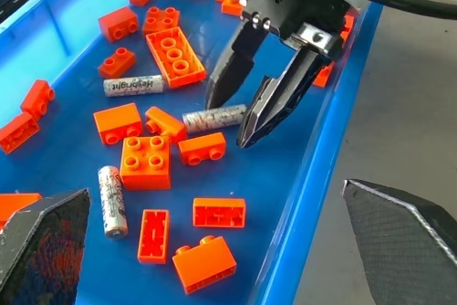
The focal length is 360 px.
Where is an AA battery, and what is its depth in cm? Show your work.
Position in the image: (137, 84)
Edges: (104, 88), (164, 83)
Span in pixels = √((164 − 104)² + (88 − 83)²) = 60 px
Physical span ≈ 4.3 cm
Depth = focal length × physical span ÷ span in pixels = 360 × 4.3 ÷ 60 = 25.8 cm
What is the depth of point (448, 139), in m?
0.239
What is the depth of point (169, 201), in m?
0.217
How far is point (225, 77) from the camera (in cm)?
23.4
